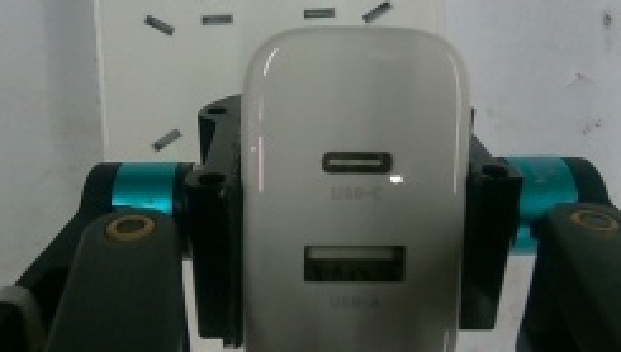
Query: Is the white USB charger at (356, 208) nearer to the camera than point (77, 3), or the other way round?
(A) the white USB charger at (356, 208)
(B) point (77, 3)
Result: A
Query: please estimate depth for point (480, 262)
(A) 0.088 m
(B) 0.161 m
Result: A
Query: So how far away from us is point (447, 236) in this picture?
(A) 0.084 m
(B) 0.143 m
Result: A
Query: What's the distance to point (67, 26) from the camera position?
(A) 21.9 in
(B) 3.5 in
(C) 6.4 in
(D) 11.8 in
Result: C
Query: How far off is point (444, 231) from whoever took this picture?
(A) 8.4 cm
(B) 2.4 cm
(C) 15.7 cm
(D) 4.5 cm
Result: A
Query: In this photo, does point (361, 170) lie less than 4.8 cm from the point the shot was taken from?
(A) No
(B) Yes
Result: A
